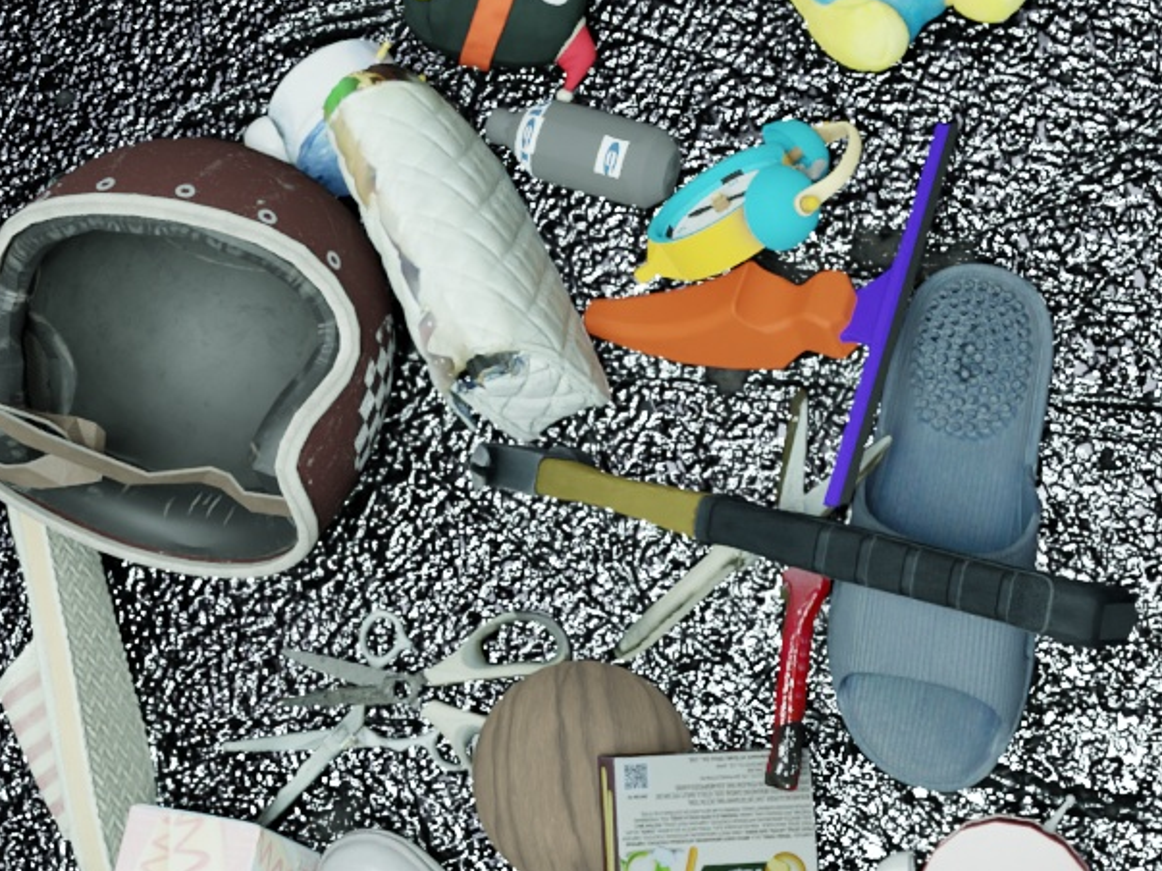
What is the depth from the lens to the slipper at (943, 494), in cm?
87.0
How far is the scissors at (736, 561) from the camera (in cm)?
89.0
